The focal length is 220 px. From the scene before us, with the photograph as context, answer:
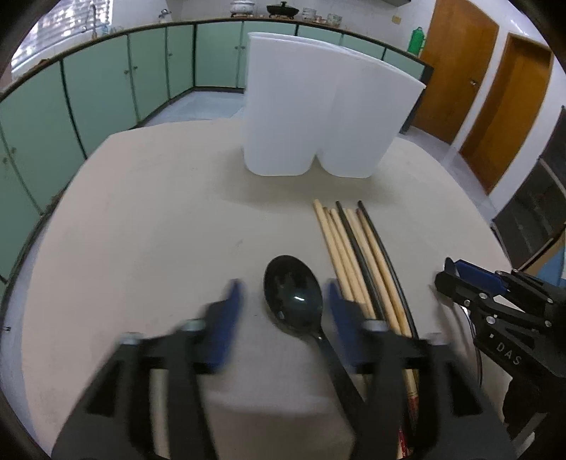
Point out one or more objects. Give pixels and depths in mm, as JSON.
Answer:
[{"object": "black spoon", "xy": [293, 293], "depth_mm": 116}]

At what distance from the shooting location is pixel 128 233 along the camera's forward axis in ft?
0.457

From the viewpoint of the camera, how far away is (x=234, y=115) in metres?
1.365

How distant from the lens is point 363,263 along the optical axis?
0.494ft

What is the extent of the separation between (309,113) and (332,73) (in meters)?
0.037

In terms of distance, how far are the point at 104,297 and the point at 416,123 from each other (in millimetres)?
2932

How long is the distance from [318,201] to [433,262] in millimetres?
124

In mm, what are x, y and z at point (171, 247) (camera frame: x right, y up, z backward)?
(-81, -11, -140)

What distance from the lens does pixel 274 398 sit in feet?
0.304

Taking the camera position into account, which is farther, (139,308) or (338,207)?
(338,207)

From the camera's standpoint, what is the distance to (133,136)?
22.4 cm

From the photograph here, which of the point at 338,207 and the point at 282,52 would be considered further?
the point at 338,207

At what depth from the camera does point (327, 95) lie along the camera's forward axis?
132 mm

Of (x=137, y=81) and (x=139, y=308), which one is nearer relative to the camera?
(x=139, y=308)

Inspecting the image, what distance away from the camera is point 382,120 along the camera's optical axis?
0.512 ft

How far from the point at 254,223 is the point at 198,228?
0.042 metres

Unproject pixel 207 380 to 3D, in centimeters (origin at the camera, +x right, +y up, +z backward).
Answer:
(-4.2, -8.1, -9.3)

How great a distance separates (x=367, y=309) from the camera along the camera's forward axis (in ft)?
0.422
